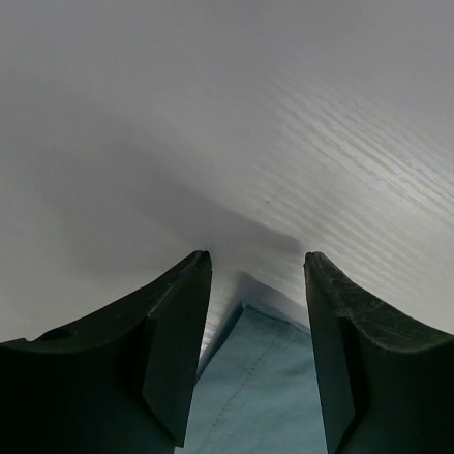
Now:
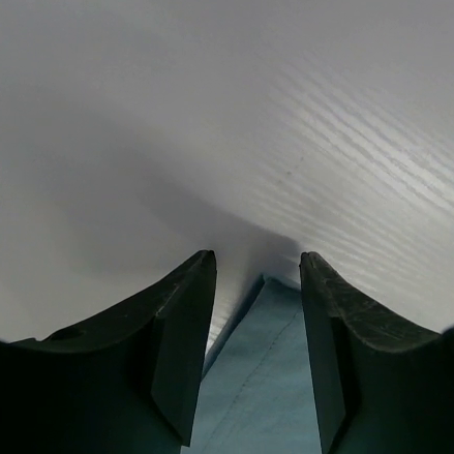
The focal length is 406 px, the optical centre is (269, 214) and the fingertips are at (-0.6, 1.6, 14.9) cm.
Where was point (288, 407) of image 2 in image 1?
[268, 430]
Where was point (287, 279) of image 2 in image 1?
[266, 306]
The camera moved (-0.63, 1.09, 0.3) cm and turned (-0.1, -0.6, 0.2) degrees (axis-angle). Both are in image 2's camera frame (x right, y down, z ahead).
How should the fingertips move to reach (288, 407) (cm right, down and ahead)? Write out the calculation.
Match in image 1: (268, 430)
Lens distortion: small
Without the rotation = (268, 430) rotated by (0.1, 0.6, -0.2) degrees = (273, 429)
Shift in y = 429 - 407 = 22 px
Pixels from centre = 429 - 214 = 215 px
Depth = (focal length * move down - pixels from centre * move ahead) / shift = (406 * 1.09 - 215 * 0.3) / 22 = (442.54 - 64.5) / 22 = 378.04 / 22 = 17.2 cm
Right of the camera = (x - centre x) * depth / focal length = (288 - 269) * 17.2 / 406 = 0.8 cm
Down from the camera = (y - centre y) * depth / focal length = (407 - 214) * 17.2 / 406 = 8.2 cm
From the fingertips = (right, down, depth) - fingertips = (0.8, 8.2, 17.2) - (-0.6, 1.6, 14.9) = (1.4, 6.6, 2.3) cm
Would the fingertips close on that exact spot? no
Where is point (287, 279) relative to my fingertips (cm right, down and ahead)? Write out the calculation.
Match in image 1: (266, 306)
Lens distortion: small
Without the rotation = (266, 306) rotated by (0.1, 0.6, -0.2) degrees = (271, 305)
Shift in y = 305 - 279 = 26 px
Pixels from centre = 305 - 214 = 91 px
Depth = (focal length * move down - pixels from centre * move ahead) / shift = (406 * 1.09 - 91 * 0.3) / 26 = (442.54 - 27.3) / 26 = 415.24 / 26 = 16.0 cm
Right of the camera = (x - centre x) * depth / focal length = (287 - 269) * 16.0 / 406 = 0.7 cm
Down from the camera = (y - centre y) * depth / focal length = (279 - 214) * 16.0 / 406 = 2.6 cm
From the fingertips = (right, down, depth) - fingertips = (0.7, 2.6, 16.0) - (-0.6, 1.6, 14.9) = (1.3, 1.0, 1.1) cm
Would the fingertips close on that exact spot? maybe
